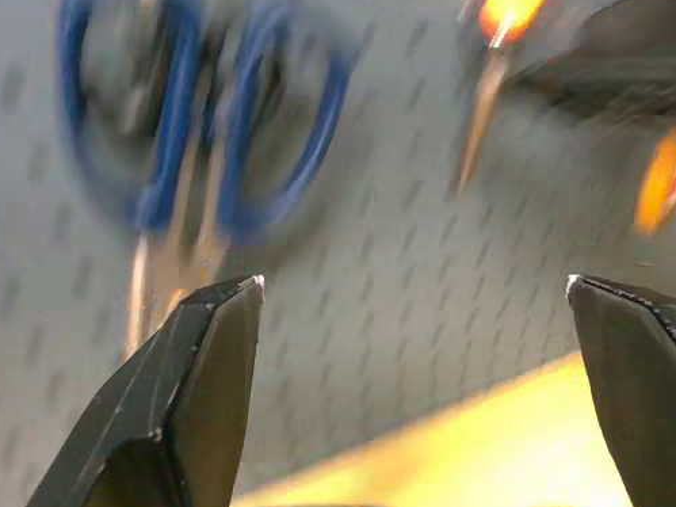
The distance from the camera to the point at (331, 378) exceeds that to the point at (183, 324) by nine inches.
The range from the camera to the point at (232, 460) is three inches.
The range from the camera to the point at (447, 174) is ten inches.
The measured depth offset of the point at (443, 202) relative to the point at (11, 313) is two inches.
